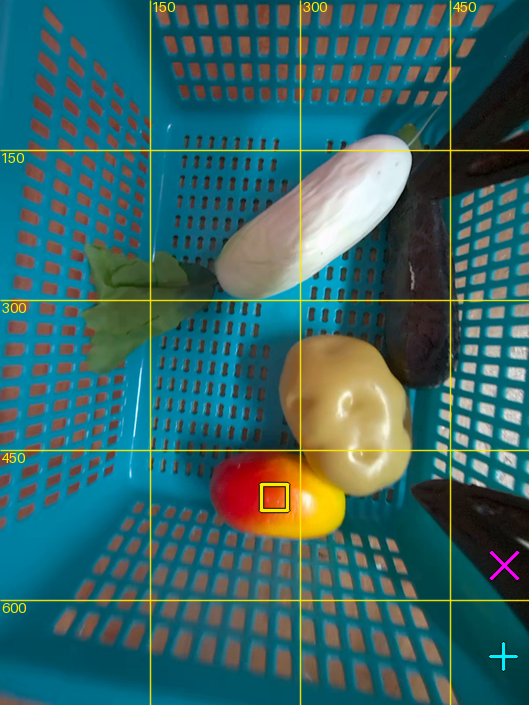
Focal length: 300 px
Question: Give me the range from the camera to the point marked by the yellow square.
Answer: 17.5 cm

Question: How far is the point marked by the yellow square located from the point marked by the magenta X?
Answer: 12.5 cm

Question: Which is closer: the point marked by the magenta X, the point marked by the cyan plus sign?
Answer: the point marked by the magenta X

